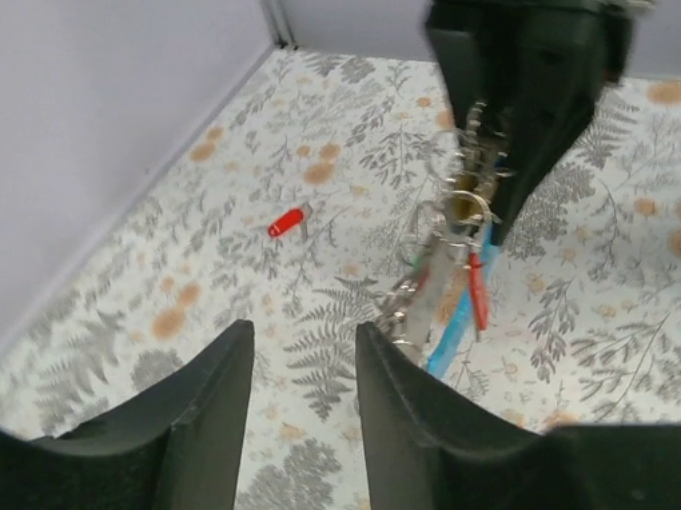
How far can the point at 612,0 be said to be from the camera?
17.8 cm

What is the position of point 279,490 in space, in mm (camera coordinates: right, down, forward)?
(-52, 201, 437)

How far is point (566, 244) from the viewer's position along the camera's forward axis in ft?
1.704

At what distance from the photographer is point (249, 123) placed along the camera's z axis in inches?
30.64

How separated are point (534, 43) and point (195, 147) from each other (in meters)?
0.662

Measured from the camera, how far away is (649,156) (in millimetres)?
561

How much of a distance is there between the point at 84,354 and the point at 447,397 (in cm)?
58.8

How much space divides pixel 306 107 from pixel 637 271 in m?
0.486

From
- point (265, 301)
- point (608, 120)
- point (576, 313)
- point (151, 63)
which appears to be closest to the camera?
point (576, 313)

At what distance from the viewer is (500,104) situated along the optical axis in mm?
231

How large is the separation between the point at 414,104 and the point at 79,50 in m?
0.434

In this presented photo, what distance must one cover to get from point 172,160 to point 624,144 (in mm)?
595

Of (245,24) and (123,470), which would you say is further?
(245,24)

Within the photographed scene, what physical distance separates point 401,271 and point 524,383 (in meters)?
0.165

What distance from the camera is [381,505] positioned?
0.097 meters

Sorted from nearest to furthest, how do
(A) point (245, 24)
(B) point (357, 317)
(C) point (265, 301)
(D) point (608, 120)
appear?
(B) point (357, 317)
(C) point (265, 301)
(D) point (608, 120)
(A) point (245, 24)

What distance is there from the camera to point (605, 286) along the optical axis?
483 mm

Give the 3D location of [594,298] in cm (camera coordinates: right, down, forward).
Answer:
(22.9, 3.9, 47.9)

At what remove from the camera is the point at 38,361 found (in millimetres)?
590

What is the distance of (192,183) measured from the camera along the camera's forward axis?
2.369 ft

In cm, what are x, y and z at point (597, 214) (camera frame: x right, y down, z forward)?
(25.7, -4.1, 53.3)

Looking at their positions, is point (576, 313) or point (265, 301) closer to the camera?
point (576, 313)

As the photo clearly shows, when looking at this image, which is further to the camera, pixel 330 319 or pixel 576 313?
pixel 330 319
